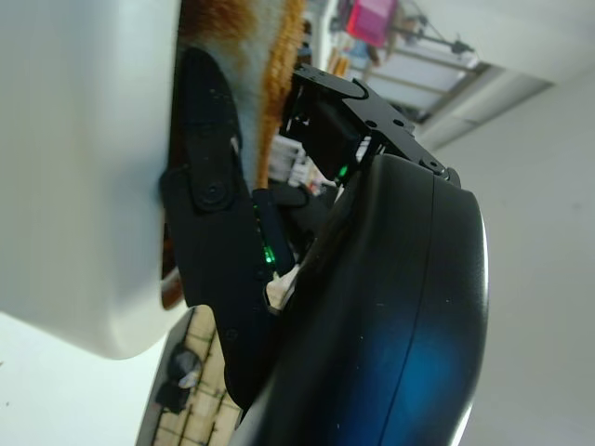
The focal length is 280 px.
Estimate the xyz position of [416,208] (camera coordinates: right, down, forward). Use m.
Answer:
(0.031, -0.003, 0.068)

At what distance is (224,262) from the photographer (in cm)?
7.5

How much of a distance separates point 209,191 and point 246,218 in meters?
0.013

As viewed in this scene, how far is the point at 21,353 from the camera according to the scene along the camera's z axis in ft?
0.788

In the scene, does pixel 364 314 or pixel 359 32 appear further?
pixel 359 32

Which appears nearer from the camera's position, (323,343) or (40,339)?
(323,343)

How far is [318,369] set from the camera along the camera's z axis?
0.180ft

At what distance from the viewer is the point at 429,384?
2.10 inches

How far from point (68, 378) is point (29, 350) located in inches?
3.46

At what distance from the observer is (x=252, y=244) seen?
7.6cm

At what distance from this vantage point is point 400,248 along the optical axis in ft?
0.203

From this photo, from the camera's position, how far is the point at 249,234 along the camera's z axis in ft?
0.251

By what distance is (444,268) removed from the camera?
2.44 inches

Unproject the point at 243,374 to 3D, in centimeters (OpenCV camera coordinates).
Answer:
(-1.1, 3.8, 6.8)

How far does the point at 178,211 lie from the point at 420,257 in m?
0.062

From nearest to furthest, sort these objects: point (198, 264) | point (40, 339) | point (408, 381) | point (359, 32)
1. point (408, 381)
2. point (198, 264)
3. point (40, 339)
4. point (359, 32)

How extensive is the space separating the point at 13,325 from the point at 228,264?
272 mm

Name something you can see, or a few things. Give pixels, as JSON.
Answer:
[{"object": "toaster wall", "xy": [84, 167]}, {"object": "toast", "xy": [280, 83]}]
